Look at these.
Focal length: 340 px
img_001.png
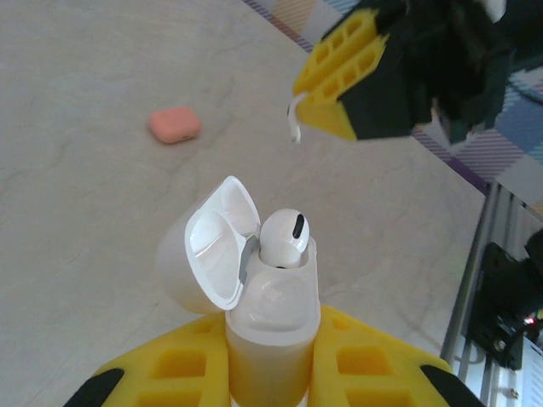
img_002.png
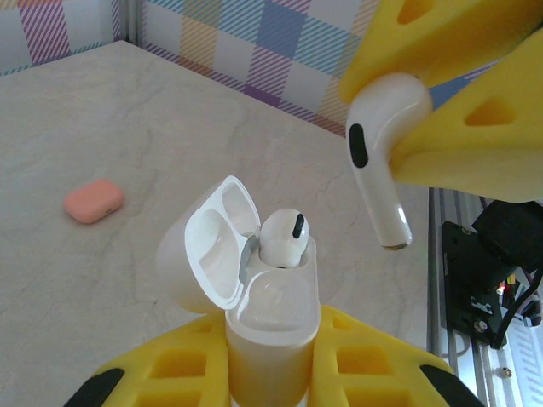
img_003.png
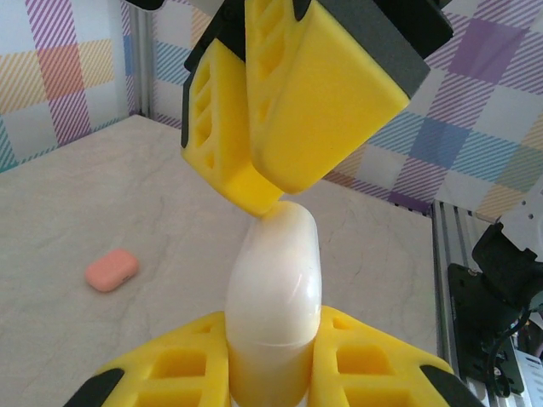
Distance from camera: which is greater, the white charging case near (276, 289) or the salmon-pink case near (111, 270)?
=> salmon-pink case
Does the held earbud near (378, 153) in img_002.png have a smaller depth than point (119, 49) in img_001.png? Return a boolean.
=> true
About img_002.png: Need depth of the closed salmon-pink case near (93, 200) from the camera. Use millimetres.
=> 367
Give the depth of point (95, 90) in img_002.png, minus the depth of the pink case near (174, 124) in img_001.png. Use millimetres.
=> 161
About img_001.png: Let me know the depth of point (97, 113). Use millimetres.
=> 384
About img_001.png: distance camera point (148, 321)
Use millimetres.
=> 276
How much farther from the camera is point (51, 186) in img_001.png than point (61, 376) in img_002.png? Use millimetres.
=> 52
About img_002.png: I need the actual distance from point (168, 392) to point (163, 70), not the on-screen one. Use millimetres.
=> 717
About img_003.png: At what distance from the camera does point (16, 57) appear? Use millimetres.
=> 528
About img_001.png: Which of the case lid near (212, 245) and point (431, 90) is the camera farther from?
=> point (431, 90)
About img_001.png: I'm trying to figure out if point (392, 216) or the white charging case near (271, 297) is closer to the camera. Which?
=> white charging case near (271, 297)
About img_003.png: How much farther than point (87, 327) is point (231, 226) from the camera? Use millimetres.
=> 177
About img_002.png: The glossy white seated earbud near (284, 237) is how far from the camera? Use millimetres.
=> 97
